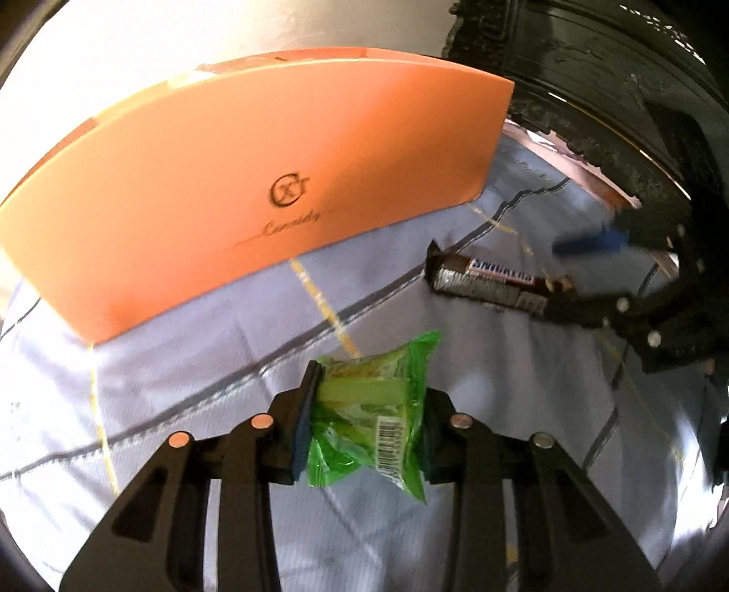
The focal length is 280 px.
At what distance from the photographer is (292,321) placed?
150mm

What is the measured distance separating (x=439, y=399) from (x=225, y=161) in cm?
13.0

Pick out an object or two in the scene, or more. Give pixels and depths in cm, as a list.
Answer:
- blue striped cloth [182, 387]: 12.1 cm
- bar [488, 278]: 15.3 cm
- green snack packet [369, 424]: 9.0 cm
- orange box [255, 182]: 11.9 cm

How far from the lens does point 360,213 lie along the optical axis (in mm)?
173

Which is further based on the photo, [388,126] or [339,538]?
[388,126]

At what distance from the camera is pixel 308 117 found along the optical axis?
4.19 inches

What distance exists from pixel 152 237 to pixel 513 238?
9.90 inches

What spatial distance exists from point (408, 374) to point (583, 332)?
0.15 m

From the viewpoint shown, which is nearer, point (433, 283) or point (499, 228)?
point (433, 283)

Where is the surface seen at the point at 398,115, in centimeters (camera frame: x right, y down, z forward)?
(2.0, -10.0, 12.7)

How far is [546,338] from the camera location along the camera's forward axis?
15.0cm

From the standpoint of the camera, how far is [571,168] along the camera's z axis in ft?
0.96

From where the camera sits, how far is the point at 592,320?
124mm

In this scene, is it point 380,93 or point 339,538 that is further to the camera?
point 380,93

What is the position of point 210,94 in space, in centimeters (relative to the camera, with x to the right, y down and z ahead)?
(-5.6, -7.7, 7.2)

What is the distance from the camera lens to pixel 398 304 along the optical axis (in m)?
0.16

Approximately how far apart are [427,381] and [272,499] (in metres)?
0.09

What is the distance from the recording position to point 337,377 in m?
0.10
